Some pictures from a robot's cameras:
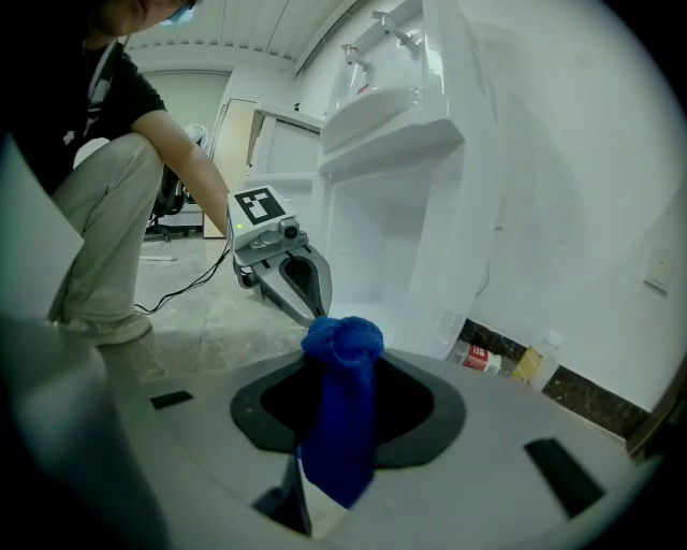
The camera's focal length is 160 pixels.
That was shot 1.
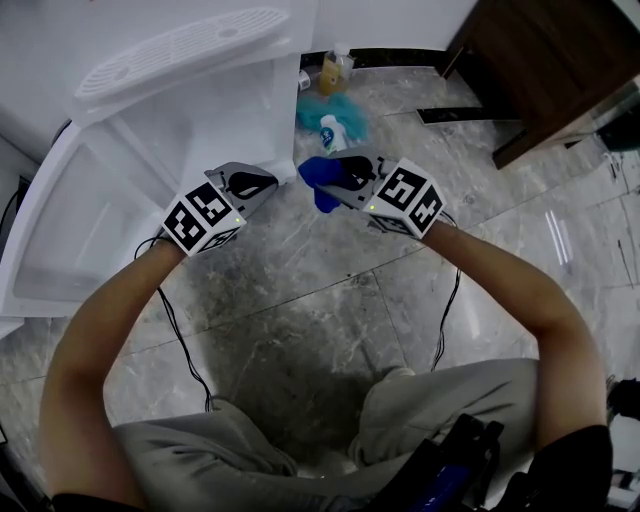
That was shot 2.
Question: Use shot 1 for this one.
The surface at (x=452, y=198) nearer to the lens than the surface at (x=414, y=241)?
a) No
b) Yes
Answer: b) Yes

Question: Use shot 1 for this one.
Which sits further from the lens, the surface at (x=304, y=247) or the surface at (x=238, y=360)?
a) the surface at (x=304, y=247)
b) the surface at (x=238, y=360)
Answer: b) the surface at (x=238, y=360)

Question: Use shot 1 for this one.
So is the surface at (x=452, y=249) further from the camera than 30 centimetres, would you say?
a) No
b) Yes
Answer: a) No

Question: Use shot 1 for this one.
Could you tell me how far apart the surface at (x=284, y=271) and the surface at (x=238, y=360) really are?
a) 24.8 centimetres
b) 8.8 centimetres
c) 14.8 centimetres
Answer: a) 24.8 centimetres

